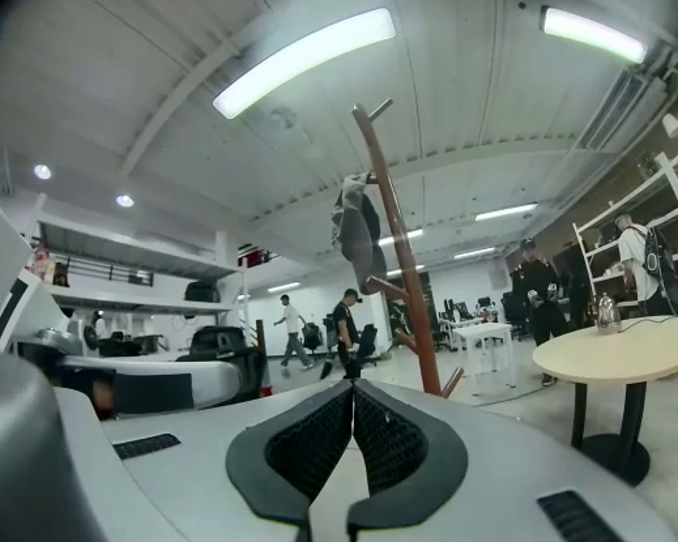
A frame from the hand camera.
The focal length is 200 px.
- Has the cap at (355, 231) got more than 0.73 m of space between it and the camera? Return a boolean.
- false
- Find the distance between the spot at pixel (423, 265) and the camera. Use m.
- ~4.60 m
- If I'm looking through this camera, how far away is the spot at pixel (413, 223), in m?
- ~3.64 m
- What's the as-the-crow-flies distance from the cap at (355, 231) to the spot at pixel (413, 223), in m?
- ~3.66 m
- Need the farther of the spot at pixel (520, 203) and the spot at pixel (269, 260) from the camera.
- the spot at pixel (269, 260)
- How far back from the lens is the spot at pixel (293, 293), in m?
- ~4.91 m
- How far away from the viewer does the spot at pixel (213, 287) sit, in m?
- ~1.73 m
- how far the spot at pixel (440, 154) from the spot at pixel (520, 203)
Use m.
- ~2.52 m
